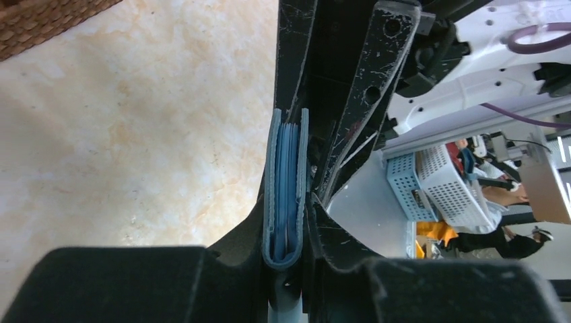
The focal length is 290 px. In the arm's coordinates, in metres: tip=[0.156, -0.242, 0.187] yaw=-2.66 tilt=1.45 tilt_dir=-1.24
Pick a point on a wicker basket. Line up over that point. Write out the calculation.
Wicker basket: at (34, 19)
Where the gripper would land: (130, 247)
Offset right in the image ~ -0.121 m
Offset up in the image ~ 0.113 m
Image right, in the arm's axes = (cos(yaw), sin(yaw)) = (cos(-2.66), sin(-2.66)) = (-0.886, -0.463)
Image up, in the arm's axes = (-sin(yaw), cos(yaw)) = (0.463, -0.886)
Move = offset right * image right + offset up * image up = -0.121 * (-0.886, -0.463) + 0.113 * (0.463, -0.886) = (0.160, -0.044) m
Target = tip + move = (0.156, -0.242) + (0.160, -0.044) = (0.316, -0.286) m
Length of the move = sqrt(0.160**2 + (-0.044)**2) = 0.166 m
Lined up already (within 0.02 m)? 0.166 >= 0.02, so no
